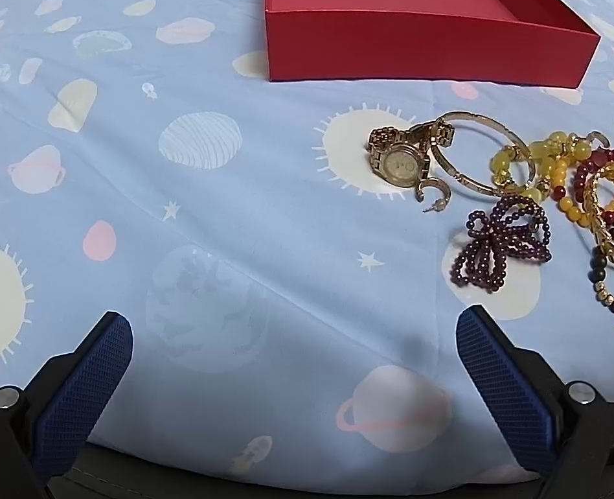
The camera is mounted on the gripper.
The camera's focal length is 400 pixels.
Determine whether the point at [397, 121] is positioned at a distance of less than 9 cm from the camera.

no

